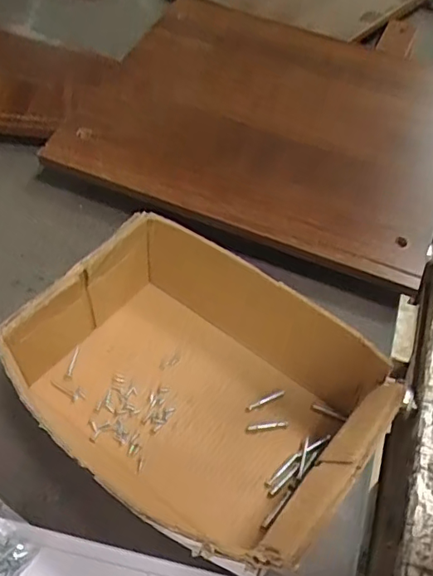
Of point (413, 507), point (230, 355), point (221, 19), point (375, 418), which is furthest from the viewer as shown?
point (221, 19)

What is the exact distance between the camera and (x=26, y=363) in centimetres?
43.2

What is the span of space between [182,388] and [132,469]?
3.16 inches

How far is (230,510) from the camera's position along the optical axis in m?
0.404

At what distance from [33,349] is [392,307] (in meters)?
0.348

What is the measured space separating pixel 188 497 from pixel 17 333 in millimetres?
178

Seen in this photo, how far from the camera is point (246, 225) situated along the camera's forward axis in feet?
1.798

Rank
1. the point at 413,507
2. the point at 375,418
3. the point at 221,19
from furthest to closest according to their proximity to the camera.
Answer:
1. the point at 221,19
2. the point at 413,507
3. the point at 375,418

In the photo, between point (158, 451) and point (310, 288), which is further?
point (310, 288)

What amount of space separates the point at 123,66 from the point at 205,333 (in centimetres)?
37.9

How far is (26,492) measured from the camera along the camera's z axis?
0.414 meters

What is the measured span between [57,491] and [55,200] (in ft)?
1.094

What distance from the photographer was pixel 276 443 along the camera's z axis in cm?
44.1

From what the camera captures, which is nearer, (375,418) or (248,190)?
(375,418)

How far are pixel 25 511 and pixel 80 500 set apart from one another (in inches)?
1.60

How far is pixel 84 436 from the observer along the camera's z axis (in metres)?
0.438

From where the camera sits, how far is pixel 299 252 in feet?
1.772

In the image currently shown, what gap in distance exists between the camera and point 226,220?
0.553 meters

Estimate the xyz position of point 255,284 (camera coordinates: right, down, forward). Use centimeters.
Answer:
(3.3, -0.3, 45.1)

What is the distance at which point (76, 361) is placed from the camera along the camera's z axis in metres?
0.478

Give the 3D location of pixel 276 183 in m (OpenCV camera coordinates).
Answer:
(0.062, -0.107, 0.564)

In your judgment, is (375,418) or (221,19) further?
(221,19)

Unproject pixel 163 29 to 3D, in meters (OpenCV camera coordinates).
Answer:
(-0.067, -0.332, 0.715)
